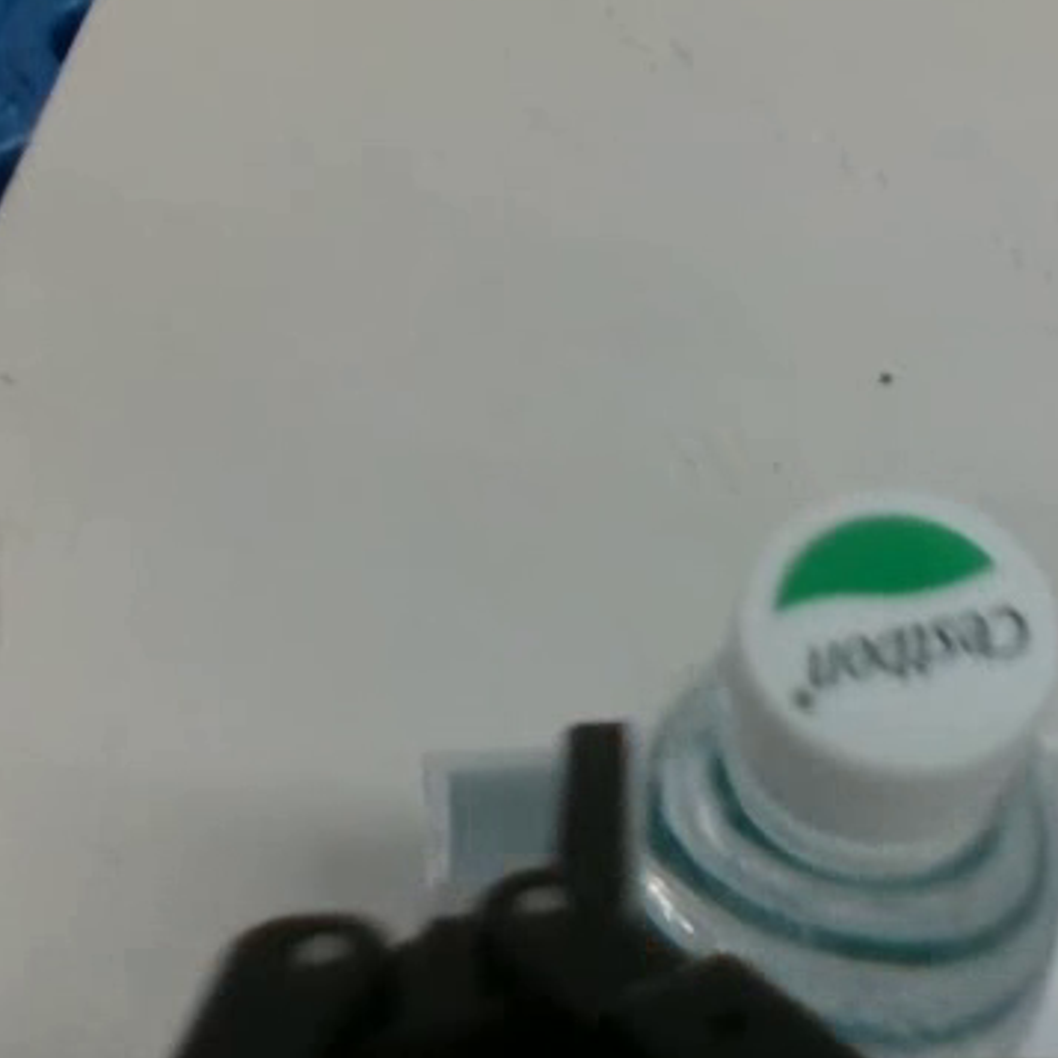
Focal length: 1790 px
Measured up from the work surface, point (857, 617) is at one hundred ninety-three millimetres.
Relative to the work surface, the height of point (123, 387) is zero millimetres.
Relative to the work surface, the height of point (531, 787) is seventy-eight millimetres.
